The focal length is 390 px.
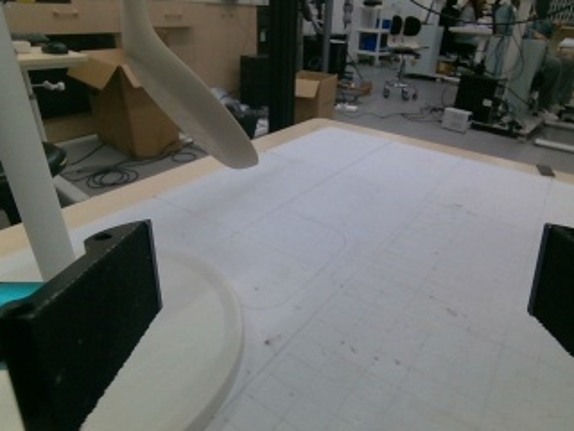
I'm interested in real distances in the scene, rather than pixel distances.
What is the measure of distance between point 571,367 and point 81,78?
2.39m

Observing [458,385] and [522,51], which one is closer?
[458,385]

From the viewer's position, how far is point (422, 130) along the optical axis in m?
3.12

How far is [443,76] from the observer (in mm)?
4138

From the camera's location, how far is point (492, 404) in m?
0.23

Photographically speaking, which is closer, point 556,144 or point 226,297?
point 226,297

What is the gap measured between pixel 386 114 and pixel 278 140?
3.06 meters

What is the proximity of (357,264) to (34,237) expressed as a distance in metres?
0.25

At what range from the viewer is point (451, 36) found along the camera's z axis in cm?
401.4

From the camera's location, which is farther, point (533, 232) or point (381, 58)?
point (381, 58)

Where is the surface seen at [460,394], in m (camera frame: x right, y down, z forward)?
(0.108, 0.111, 0.236)

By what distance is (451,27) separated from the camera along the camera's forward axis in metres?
3.58

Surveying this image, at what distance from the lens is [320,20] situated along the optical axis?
3544 millimetres

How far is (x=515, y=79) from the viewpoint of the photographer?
3121 mm

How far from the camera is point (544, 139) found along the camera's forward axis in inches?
119.82

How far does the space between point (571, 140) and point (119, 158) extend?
3.36 m

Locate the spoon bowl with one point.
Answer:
[183,88]

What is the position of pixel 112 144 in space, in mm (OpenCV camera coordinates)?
(-1045, -425, 2380)
